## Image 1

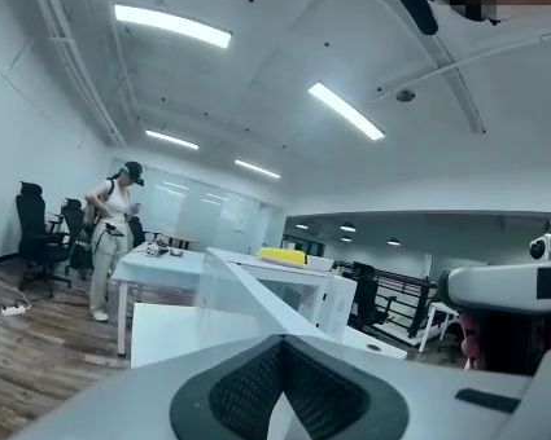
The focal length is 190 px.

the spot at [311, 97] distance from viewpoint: 3.16 metres
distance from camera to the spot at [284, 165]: 6.09 metres
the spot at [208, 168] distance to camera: 5.43 metres
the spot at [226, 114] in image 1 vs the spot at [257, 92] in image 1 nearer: the spot at [257, 92] in image 1
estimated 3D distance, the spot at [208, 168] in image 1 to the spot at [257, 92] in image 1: 2.76 metres
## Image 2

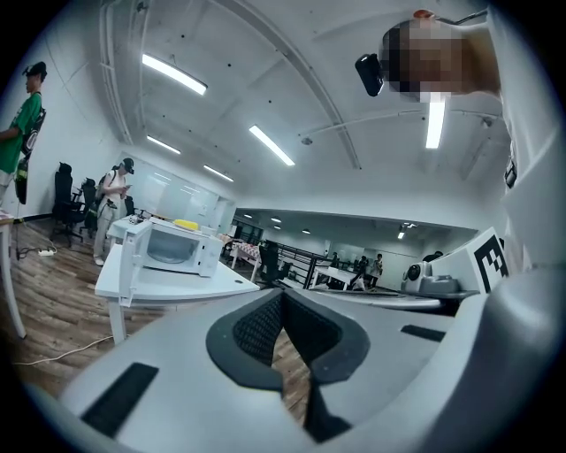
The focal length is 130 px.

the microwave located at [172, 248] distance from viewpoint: 0.77 metres
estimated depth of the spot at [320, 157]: 3.36 metres
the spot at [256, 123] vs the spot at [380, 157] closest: the spot at [380, 157]
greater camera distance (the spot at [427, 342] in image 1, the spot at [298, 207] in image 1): the spot at [298, 207] in image 1
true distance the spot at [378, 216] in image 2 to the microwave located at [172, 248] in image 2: 3.36 metres
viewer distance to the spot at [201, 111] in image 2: 2.60 metres
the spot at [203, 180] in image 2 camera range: 5.02 metres
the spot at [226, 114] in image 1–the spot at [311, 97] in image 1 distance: 2.08 metres
